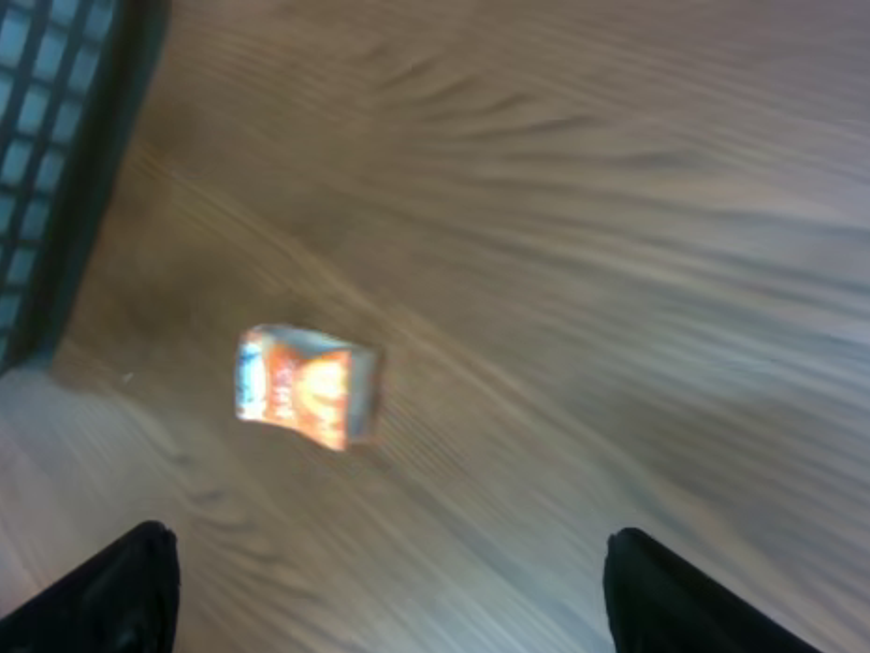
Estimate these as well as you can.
Question: The packet — left of the gripper or not? Return a boolean.
Answer: true

Question: Suppose you drive the end effector forward by 10 centimetres. Would you still come up short of the packet? Return a boolean.
Answer: true

